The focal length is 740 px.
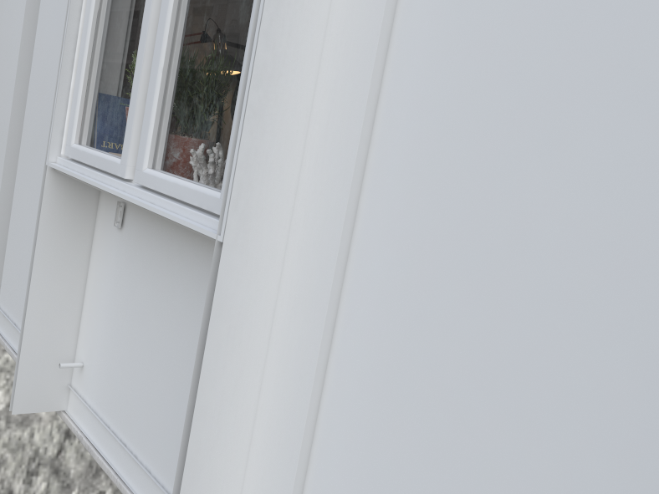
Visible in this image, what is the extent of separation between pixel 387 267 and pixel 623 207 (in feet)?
1.47

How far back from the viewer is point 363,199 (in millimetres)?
1357

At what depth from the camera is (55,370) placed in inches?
93.8

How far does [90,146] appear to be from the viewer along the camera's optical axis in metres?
2.12

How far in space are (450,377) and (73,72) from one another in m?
1.59

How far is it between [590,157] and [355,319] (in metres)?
0.53

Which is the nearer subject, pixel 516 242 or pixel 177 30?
pixel 516 242

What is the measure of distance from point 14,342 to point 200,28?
1805mm

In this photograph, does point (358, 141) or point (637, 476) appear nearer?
point (637, 476)

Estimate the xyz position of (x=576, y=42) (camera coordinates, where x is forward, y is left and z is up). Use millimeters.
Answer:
(1027, -344, 285)

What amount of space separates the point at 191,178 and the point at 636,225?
3.25 ft

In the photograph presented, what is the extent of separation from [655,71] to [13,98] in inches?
114

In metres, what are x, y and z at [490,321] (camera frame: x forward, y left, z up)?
(1.12, -0.24, -0.11)

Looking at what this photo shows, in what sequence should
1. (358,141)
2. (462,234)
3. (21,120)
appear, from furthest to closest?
(21,120), (358,141), (462,234)

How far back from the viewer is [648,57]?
944 mm

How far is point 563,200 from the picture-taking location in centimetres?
103

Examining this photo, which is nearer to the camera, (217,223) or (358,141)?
(358,141)

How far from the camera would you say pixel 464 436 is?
1.14 metres

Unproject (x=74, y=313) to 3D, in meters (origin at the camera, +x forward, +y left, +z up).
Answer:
(2.38, 0.82, -0.21)

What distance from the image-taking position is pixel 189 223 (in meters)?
1.51

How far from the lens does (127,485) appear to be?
2.04 meters

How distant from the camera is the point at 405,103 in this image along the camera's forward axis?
4.22ft

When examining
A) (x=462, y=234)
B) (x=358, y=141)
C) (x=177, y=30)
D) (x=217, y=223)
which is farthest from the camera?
(x=177, y=30)
